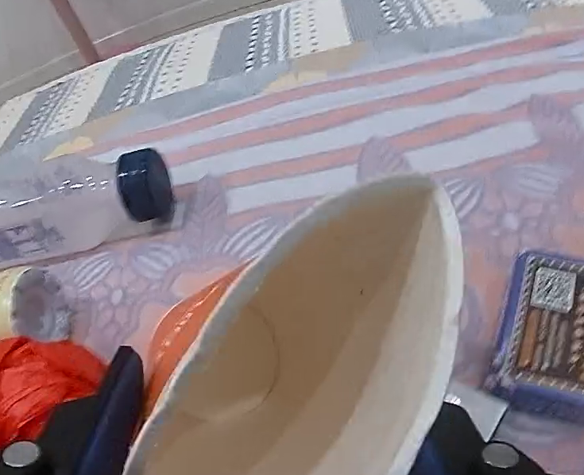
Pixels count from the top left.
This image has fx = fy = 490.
**Question:** When you look at this photo, can you tell me which of the two, the point at (232, 8) or the point at (100, 148), is positioned farther away from the camera that took it?
1. the point at (100, 148)
2. the point at (232, 8)
**Answer:** 2

**Question:** When you look at this photo, can you tell me which of the two, the point at (201, 169) or the point at (339, 20), is positioned farther away from the camera that took it?
1. the point at (201, 169)
2. the point at (339, 20)
**Answer:** 2

**Question:** When you look at this photo, can you tell me which of the two, the point at (333, 260) or the point at (48, 255), is positioned farther away from the camera that took it?
1. the point at (48, 255)
2. the point at (333, 260)
**Answer:** 1

**Question:** If I'm looking through this camera, how far away is the point at (144, 214)?
1. 0.172 metres
2. 0.258 metres
**Answer:** 2

**Question:** Measure the straight-line distance from the point at (232, 8) to the point at (144, 214).
1. 3.271 metres
2. 0.706 metres
3. 7.042 metres
4. 1.520 metres
**Answer:** 4

**Question:** How far does the point at (333, 260) sit from the point at (201, 169)?
1. 0.070 metres
2. 0.214 metres
3. 0.148 metres
4. 0.102 metres
**Answer:** 2

**Question:** what's the real distance the point at (100, 148) to the point at (339, 20)
1. 0.497 metres
2. 0.232 metres
3. 0.340 metres
4. 0.727 metres
**Answer:** 2

